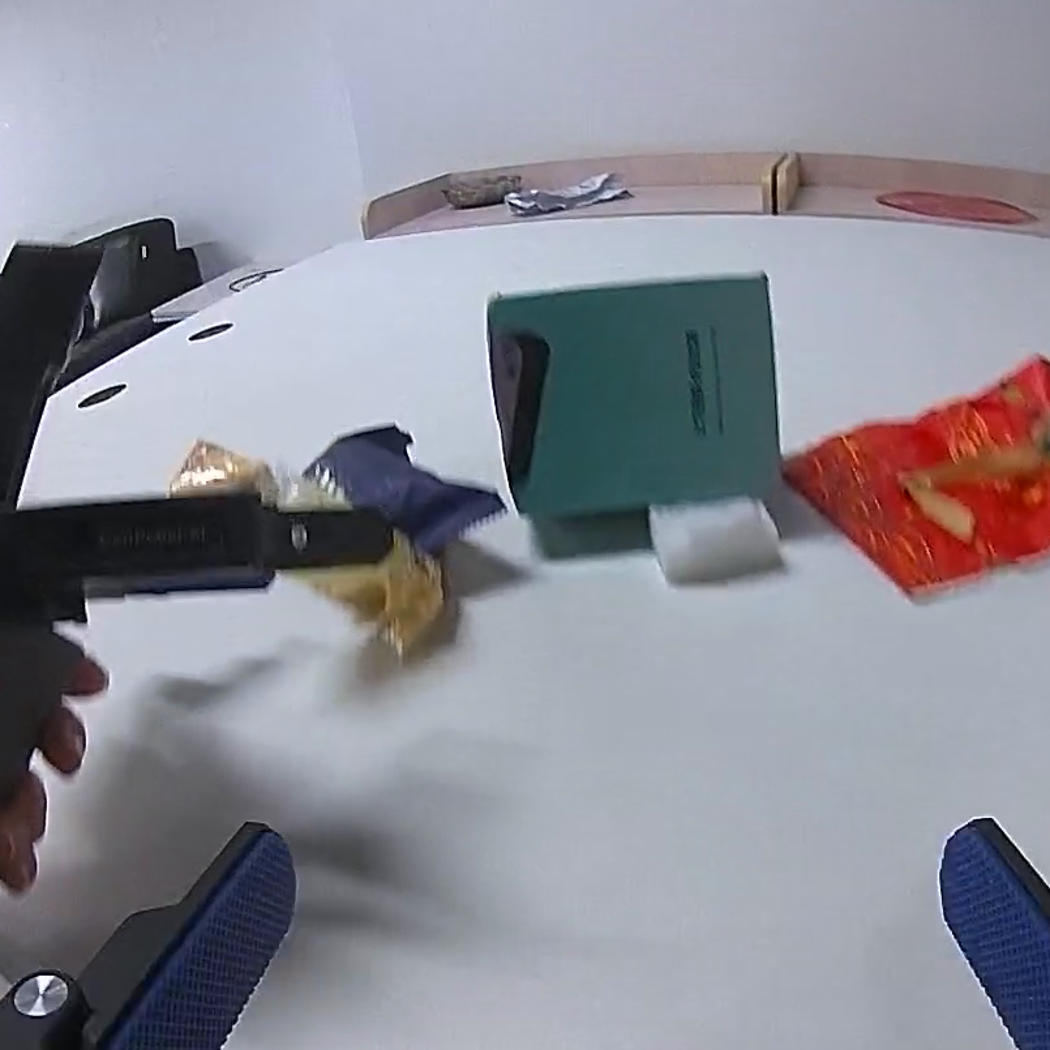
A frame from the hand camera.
Which vertical line of a 3x3 composition grid lies farther from the red wrapper: right or left? Answer: left
In standard image coordinates, is the x value of the red wrapper greater than half the image width? Answer: yes
